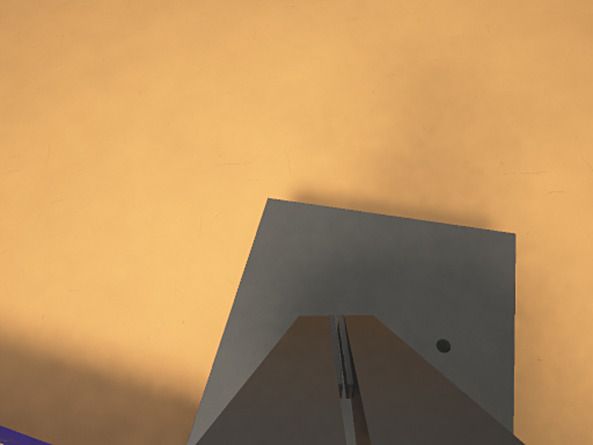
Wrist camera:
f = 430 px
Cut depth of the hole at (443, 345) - 0.007 metres
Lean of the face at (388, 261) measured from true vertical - 90 degrees
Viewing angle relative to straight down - 31 degrees
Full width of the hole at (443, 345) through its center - 0.005 metres
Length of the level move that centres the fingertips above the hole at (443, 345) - 0.040 metres
